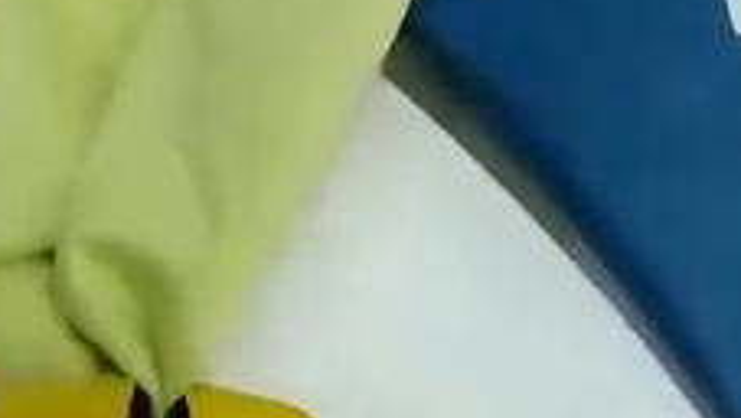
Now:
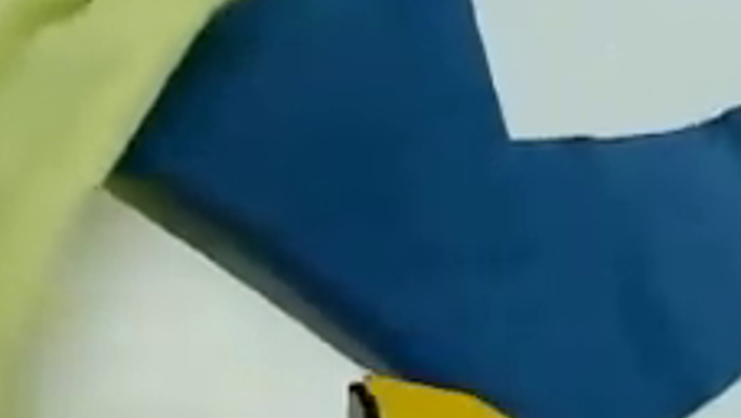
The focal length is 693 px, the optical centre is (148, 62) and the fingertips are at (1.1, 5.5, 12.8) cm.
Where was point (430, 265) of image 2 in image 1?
[655, 163]
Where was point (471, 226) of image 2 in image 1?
[694, 126]
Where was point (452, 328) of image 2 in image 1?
[667, 236]
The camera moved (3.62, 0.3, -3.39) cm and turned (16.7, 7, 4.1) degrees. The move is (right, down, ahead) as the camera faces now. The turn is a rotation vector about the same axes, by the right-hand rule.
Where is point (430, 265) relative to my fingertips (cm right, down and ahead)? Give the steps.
Same point in image 1: (655, 163)
Lens distortion: too large to triangulate
Depth ≈ 17.2 cm
Right of the camera ≈ 7.7 cm
Down from the camera ≈ 5.5 cm
From the fingertips = (right, down, depth) − fingertips = (7.7, 5.5, 17.2) − (1.1, 5.5, 12.8) = (6.6, 0.0, 4.4) cm
Is that point where the fingertips would close? no
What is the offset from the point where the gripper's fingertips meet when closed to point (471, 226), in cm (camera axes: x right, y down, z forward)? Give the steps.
Same point in image 1: (694, 126)
Lens distortion: too large to triangulate
Depth ≈ 18.0 cm
Right of the camera ≈ 9.3 cm
Down from the camera ≈ 4.7 cm
From the fingertips = (right, down, depth) − fingertips = (9.3, 4.7, 18.0) − (1.1, 5.5, 12.8) = (8.2, -0.8, 5.2) cm
Is that point where the fingertips would close? no
